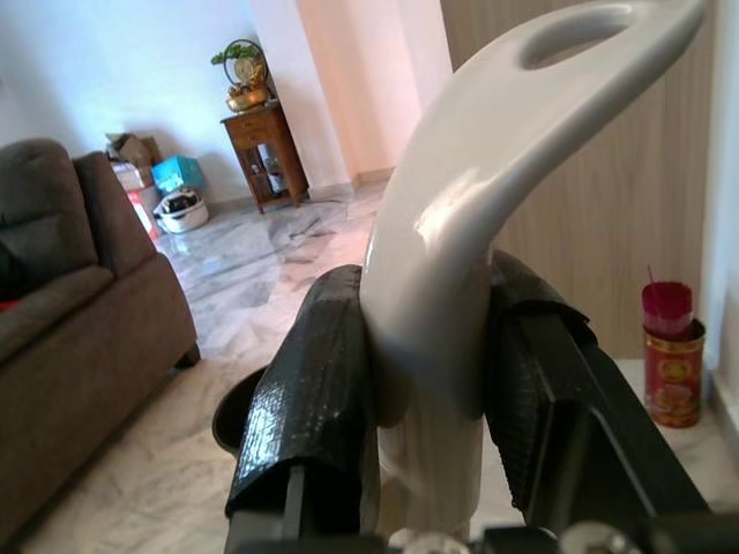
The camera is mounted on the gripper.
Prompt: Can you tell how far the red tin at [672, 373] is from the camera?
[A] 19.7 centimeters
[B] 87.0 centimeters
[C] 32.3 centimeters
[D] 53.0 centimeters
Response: [B]

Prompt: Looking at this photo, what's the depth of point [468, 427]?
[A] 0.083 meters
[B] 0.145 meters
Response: [A]

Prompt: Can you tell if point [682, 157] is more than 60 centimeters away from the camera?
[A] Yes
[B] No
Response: [A]

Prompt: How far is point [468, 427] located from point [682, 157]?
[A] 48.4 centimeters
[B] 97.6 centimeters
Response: [B]

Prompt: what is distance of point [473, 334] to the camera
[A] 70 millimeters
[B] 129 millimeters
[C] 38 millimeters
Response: [A]

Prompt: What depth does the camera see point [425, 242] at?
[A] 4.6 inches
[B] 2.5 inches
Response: [B]

